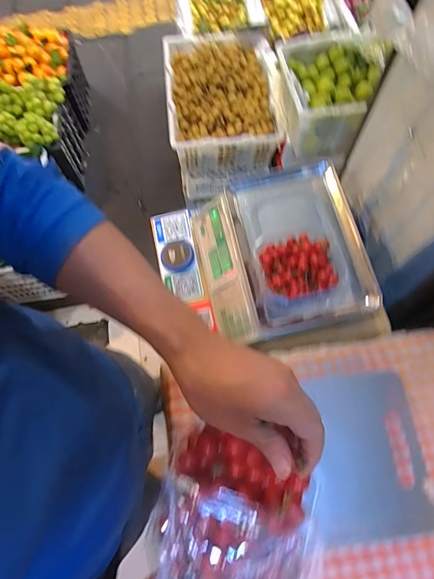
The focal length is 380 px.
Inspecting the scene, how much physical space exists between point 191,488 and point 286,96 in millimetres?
1151

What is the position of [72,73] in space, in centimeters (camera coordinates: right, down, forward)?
(-65.2, -97.1, 170.9)

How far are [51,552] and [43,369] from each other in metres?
0.150

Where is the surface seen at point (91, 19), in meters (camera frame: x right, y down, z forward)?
(-0.681, -1.467, 2.064)

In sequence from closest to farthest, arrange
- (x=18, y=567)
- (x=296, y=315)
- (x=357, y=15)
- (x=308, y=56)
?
(x=18, y=567) < (x=296, y=315) < (x=308, y=56) < (x=357, y=15)

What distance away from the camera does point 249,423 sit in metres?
0.290

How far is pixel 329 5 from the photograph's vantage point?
60.83 inches

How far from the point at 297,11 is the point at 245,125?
730 millimetres

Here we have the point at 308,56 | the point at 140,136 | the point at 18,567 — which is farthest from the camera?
the point at 140,136

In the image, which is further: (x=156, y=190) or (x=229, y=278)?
(x=156, y=190)

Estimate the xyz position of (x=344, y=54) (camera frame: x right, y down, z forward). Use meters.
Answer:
(0.373, -0.684, 1.106)

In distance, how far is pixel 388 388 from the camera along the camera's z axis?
0.635 meters

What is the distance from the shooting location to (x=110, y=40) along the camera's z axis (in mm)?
2095

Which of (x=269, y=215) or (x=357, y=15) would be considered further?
(x=357, y=15)

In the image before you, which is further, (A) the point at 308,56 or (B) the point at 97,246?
(A) the point at 308,56

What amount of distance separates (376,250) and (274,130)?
53.5cm

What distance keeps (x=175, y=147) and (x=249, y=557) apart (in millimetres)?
1117

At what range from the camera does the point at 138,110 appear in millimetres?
2000

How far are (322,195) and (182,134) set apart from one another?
692 mm

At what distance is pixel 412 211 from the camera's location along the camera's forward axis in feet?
2.643

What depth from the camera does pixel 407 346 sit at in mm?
651

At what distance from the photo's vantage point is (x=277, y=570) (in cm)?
31.5

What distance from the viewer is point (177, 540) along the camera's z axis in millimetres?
330
